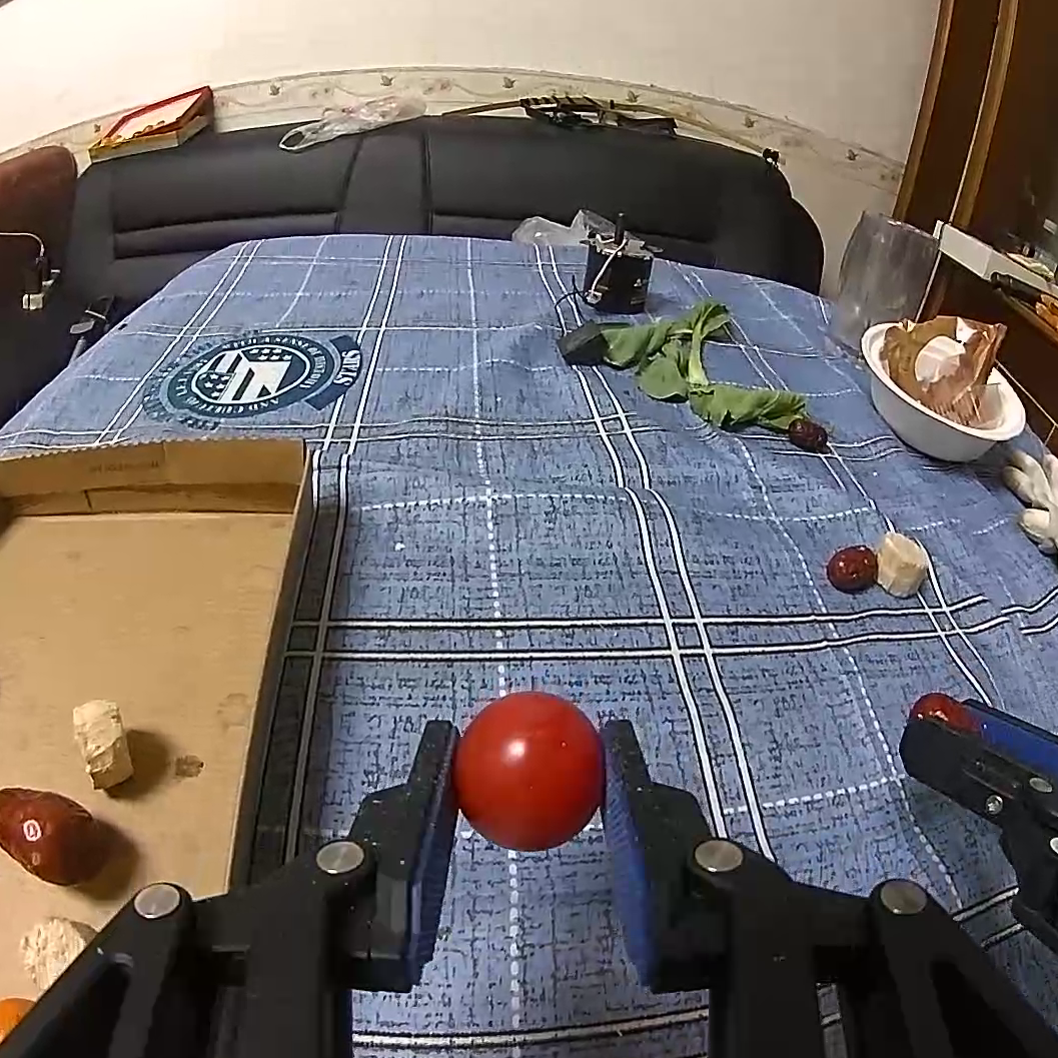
What's the actual width across the tomato?
(A) 0.027 meters
(B) 0.007 meters
(C) 0.052 meters
(D) 0.014 meters
-> (A) 0.027 meters
I want to know how far the tomato @ (530, 783) is from the cardboard box @ (293, 545).
(A) 0.091 meters
(B) 0.264 meters
(C) 0.450 meters
(D) 0.155 meters
-> (D) 0.155 meters
Ranking the cardboard box and the tomato by distance from the camera, which comes out farther?
(A) the cardboard box
(B) the tomato
-> (A) the cardboard box
